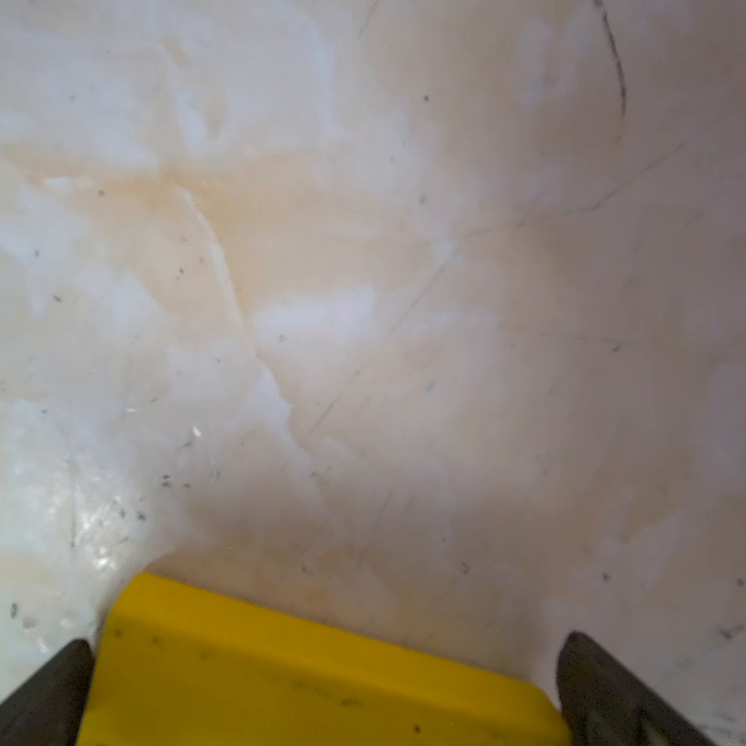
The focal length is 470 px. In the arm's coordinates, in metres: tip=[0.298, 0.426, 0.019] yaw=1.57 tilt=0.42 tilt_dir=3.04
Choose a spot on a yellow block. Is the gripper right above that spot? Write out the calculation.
Yellow block: pixel (267, 711)
Where the gripper would land: (314, 675)
Gap right in the picture ≈ -0.009 m
Gap up in the picture ≈ -0.001 m
Picture right, in the arm's axes = (cos(yaw), sin(yaw)) = (cos(1.57), sin(1.57)) = (0.001, 1.000)
Picture up, in the arm's axes = (-sin(yaw), cos(yaw)) = (-1.000, 0.001)
Move = gap right × picture right + gap up × picture up = -0.009 × (0.001, 1.000) + (-0.001) × (-1.000, 0.001) = (0.001, -0.009) m
New position = tip + move = (0.298, 0.426) + (0.001, -0.009) = (0.299, 0.417) m
Length of the move = √(0.001² + (-0.009)²) = 0.009 m
Lined up (within 0.02 m)? 0.009 < 0.02, so yes
